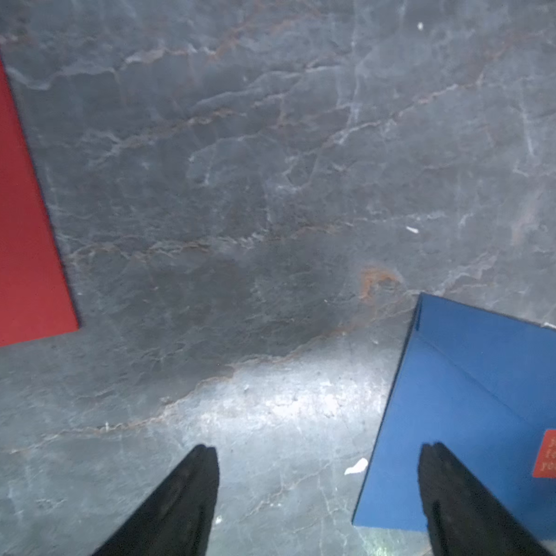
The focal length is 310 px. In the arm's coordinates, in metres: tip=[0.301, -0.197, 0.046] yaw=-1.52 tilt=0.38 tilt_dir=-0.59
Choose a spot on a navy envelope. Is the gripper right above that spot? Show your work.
Navy envelope: pixel (501, 385)
Going straight down, the gripper lands at: (295, 390)
Offset right in the image ≈ 0.104 m
Offset up in the image ≈ -0.008 m
Image right, in the arm's axes = (cos(yaw), sin(yaw)) = (cos(-1.52), sin(-1.52)) = (0.051, -0.999)
Image up, in the arm's axes = (-sin(yaw), cos(yaw)) = (0.999, 0.051)
Move = offset right * image right + offset up * image up = 0.104 * (0.051, -0.999) + (-0.008) * (0.999, 0.051) = (-0.003, -0.104) m
Goal = tip + move = (0.301, -0.197) + (-0.003, -0.104) = (0.298, -0.301) m
Length of the move = sqrt((-0.003)^2 + (-0.104)^2) = 0.104 m
Lined up (within 0.02 m)? 0.104 >= 0.02, so no
